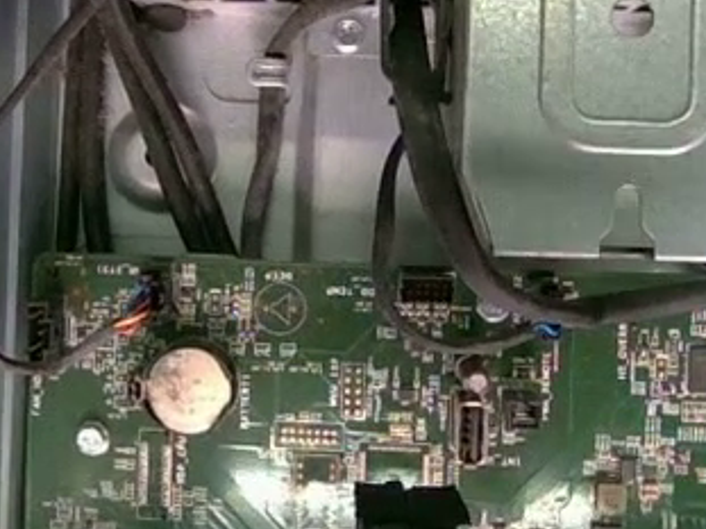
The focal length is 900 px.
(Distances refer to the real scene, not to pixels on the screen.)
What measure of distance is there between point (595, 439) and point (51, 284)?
0.135m

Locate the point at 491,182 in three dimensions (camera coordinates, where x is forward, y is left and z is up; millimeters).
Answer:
(131, -20, 12)

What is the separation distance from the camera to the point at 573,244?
0.432ft

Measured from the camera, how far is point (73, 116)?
22.7 centimetres

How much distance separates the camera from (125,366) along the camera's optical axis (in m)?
0.219

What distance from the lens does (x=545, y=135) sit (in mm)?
130

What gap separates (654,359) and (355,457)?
0.075 meters

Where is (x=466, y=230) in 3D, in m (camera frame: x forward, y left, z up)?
(0.142, -0.018, 0.006)

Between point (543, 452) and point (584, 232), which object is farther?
point (543, 452)

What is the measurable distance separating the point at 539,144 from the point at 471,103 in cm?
1.2

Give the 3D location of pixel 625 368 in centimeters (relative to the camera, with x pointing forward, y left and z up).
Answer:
(21.6, -6.4, -2.4)

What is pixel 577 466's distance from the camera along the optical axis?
218 millimetres

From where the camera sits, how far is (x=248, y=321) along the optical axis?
0.217 metres

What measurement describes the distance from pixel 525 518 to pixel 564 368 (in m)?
0.037

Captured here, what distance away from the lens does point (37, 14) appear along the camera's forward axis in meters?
0.205

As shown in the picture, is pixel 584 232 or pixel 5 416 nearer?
pixel 584 232

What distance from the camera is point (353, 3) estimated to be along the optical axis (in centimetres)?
19.0

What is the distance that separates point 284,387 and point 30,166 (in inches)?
3.18

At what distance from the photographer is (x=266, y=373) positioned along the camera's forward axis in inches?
8.58

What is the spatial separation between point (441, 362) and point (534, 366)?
0.022 metres

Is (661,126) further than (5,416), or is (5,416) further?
(5,416)
